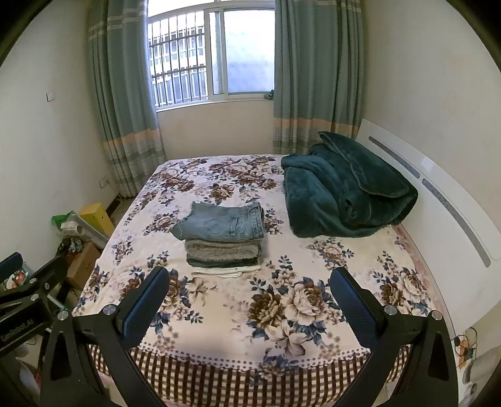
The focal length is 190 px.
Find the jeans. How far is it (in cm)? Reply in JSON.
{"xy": [207, 222], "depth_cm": 79.5}
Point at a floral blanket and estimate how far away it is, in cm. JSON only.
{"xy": [268, 337], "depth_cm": 63.9}
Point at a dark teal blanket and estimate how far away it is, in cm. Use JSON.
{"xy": [341, 190], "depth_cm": 103.8}
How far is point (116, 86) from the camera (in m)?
1.396
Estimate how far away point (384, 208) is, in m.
0.986
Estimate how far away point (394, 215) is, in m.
1.013
